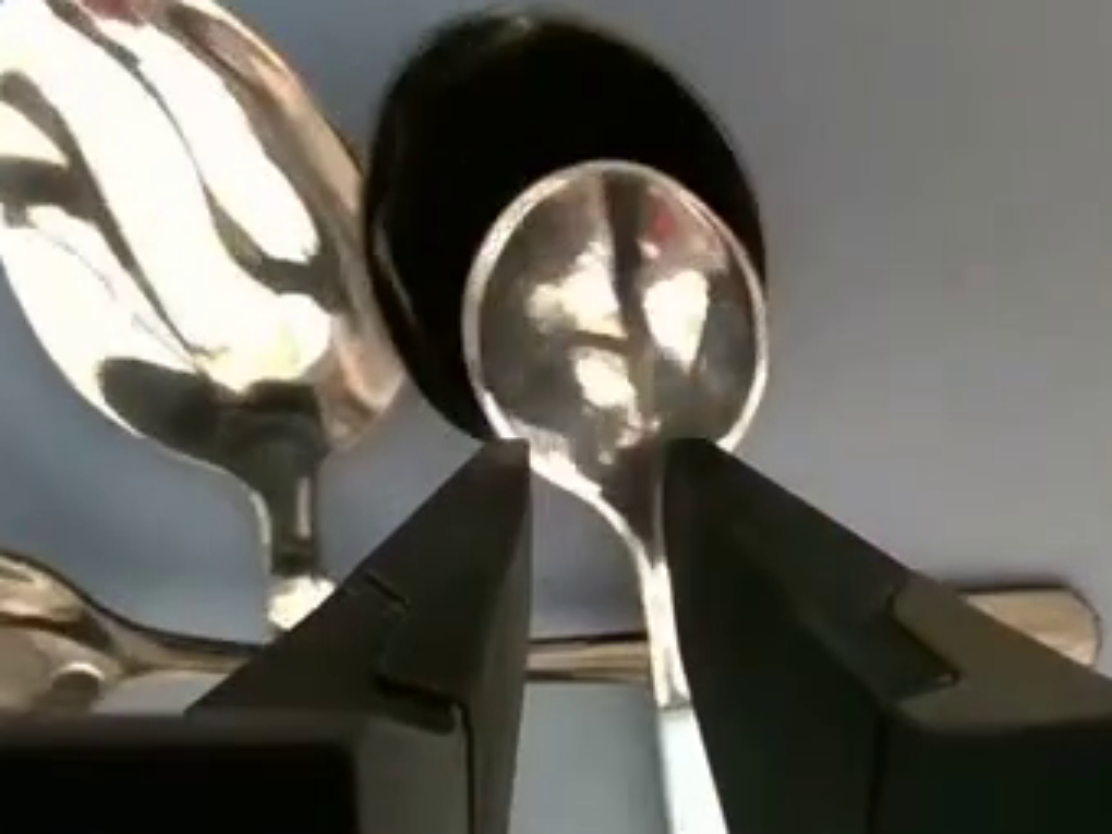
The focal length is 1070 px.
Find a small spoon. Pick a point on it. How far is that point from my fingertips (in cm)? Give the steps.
Where the fingertips would meet: at (627, 505), depth ≈ 10.9 cm
Small spoon: at (171, 178), depth ≈ 10.4 cm
Ahead = object depth − fingertip depth = 10.4 − 10.9 = -0.5 cm
Right of the fingertips ≈ -4.5 cm
Down from the fingertips ≈ -3.3 cm
Total distance = √(ahead² + right² + down²) = √((-0.5)² + (-4.5)² + (-3.3)²) = 5.6 cm
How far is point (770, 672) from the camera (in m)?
0.079
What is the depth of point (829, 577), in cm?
7.6
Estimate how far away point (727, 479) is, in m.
0.096
